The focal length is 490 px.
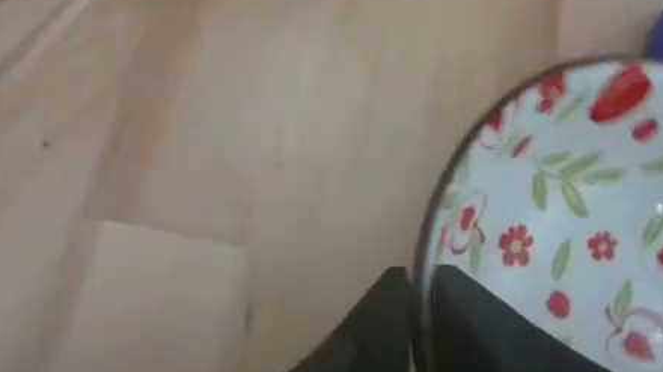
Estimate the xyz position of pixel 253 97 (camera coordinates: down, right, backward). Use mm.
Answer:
(-28, -25, -162)

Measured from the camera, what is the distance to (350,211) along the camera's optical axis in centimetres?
15.6

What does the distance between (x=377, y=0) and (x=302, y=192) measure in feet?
0.25

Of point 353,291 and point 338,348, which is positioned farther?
point 353,291

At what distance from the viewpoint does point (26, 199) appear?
0.15m

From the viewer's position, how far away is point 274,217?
0.501 feet

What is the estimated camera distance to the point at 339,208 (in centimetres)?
15.6

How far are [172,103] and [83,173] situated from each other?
0.108 feet

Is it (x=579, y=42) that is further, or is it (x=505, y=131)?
(x=579, y=42)

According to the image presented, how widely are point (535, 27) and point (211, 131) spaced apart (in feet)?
0.41

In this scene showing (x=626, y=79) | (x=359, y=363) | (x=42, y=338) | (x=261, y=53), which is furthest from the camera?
(x=261, y=53)

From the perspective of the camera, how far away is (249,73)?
16.4cm

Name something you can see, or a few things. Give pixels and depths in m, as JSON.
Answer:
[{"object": "bowl", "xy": [586, 268], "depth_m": 0.133}]

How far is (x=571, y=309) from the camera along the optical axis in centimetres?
13.1

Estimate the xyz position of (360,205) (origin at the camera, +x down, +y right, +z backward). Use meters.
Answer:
(0.006, 0.010, -0.157)

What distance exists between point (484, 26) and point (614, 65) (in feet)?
0.24

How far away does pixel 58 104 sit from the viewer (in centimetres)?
15.4

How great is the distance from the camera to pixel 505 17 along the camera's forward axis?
181mm
